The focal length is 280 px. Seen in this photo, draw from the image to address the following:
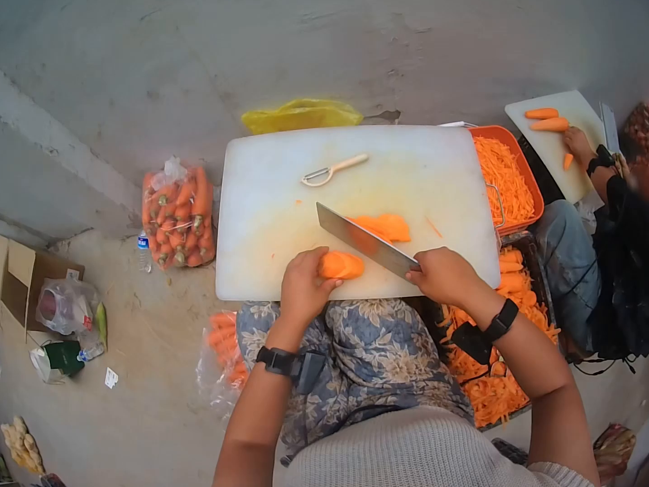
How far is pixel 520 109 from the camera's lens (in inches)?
24.44

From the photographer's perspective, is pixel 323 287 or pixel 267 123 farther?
pixel 267 123

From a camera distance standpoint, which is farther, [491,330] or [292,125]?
[292,125]

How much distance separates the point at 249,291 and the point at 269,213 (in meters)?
0.155

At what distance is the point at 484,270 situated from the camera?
1.506ft

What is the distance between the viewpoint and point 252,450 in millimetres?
289

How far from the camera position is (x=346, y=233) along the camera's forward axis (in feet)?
1.631

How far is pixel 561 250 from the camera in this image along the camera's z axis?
0.535 metres

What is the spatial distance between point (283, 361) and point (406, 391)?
0.812 ft

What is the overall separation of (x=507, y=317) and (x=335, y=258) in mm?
286

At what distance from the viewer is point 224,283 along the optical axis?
20.14 inches

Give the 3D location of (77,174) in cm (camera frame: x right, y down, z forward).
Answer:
(-72.8, -21.3, 56.0)

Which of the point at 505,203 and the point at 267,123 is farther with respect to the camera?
the point at 267,123

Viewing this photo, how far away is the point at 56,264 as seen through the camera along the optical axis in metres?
0.948

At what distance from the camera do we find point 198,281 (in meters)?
0.955

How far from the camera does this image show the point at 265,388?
0.345 m

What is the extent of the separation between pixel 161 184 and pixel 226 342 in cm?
52.1

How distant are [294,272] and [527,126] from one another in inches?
31.05

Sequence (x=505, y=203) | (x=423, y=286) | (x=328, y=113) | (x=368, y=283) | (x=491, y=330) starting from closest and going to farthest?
(x=491, y=330) → (x=423, y=286) → (x=368, y=283) → (x=505, y=203) → (x=328, y=113)

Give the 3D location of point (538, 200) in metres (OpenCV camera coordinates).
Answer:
(0.590, -0.120, 0.591)

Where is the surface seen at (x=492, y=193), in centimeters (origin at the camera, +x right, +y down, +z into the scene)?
(43.9, -13.3, 62.5)

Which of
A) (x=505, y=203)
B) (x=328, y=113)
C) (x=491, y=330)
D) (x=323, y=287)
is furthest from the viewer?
(x=328, y=113)

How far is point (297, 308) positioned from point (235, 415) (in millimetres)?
186
